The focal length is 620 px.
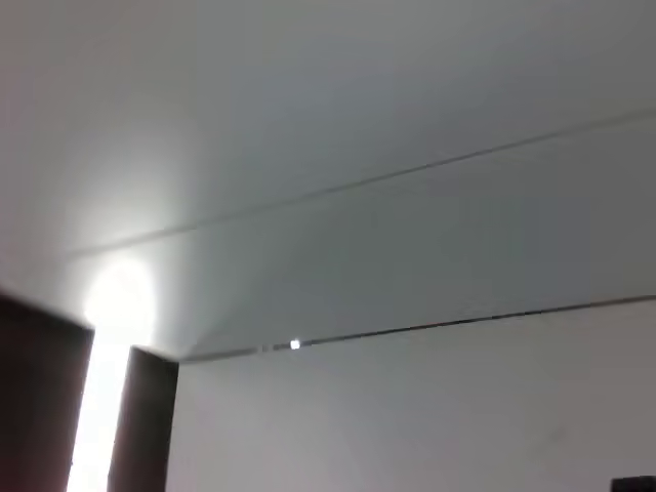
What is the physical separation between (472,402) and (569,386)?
0.443ft

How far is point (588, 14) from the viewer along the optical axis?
41.4cm

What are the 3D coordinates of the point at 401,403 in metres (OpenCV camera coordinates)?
(0.101, 0.238, 0.950)

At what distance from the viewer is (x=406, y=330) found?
99.3 cm

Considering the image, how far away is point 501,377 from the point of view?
34.82 inches

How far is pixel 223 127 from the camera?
1.846 ft

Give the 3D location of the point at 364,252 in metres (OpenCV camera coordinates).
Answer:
(0.036, 0.006, 0.765)

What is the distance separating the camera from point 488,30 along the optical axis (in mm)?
434

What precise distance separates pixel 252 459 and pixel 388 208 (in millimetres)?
593

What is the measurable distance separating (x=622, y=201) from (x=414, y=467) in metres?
0.493

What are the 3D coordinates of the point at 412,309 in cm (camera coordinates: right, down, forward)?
(11.5, 9.2, 92.1)

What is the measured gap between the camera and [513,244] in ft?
2.337

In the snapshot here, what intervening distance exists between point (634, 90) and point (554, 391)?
1.603 ft

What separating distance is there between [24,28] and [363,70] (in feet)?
0.850

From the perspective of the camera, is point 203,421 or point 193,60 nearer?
point 193,60

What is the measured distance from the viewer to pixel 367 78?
1.603 ft

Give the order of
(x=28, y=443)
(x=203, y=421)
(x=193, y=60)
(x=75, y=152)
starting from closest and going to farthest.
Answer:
(x=193, y=60) < (x=75, y=152) < (x=203, y=421) < (x=28, y=443)

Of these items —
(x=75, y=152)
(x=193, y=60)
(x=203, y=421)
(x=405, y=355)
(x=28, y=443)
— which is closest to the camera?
(x=193, y=60)

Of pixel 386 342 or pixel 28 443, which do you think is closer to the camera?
pixel 386 342

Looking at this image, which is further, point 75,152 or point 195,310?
point 195,310

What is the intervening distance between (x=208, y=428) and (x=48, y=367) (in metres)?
0.948

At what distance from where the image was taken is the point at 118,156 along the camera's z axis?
62.2 centimetres

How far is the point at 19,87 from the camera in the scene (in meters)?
0.536
